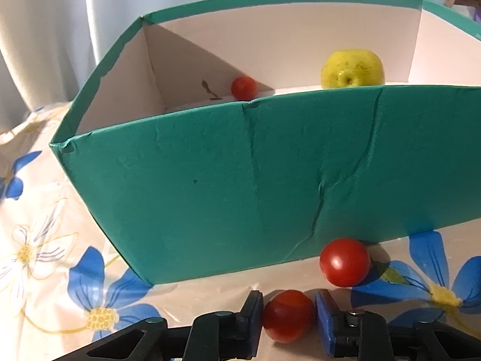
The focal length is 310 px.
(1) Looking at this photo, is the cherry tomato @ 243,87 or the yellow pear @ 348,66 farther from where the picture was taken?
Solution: cherry tomato
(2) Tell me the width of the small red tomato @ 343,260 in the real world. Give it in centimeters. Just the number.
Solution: 2.6
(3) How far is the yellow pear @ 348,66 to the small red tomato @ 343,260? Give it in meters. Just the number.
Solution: 0.163
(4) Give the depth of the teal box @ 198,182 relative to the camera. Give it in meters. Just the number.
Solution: 0.120
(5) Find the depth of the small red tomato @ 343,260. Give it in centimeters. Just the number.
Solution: 16.2
